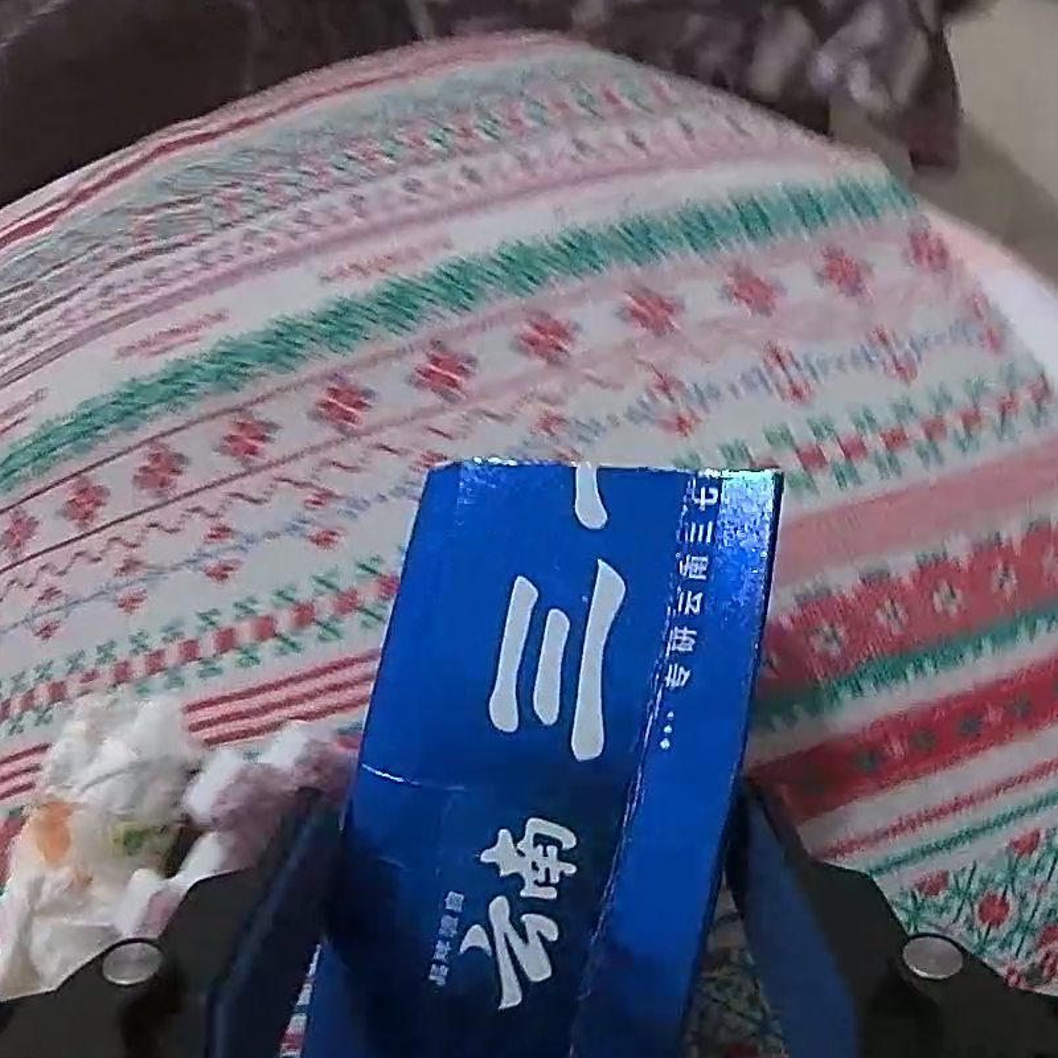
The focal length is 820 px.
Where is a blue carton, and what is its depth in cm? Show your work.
Location: (552, 750)
Opposite edges: (358, 769), (720, 839)
Size in the image = sqrt((720 - 358)**2 + (839 - 769)**2) = 369 px
Real size ~ 5.2 cm
Distance = focal length * real size / size in the image = 820 * 5.2 / 369 = 11.6 cm
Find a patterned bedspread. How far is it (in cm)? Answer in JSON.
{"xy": [134, 439], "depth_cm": 21.4}
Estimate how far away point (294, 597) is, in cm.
18.6
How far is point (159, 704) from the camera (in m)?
0.159
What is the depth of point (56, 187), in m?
0.309
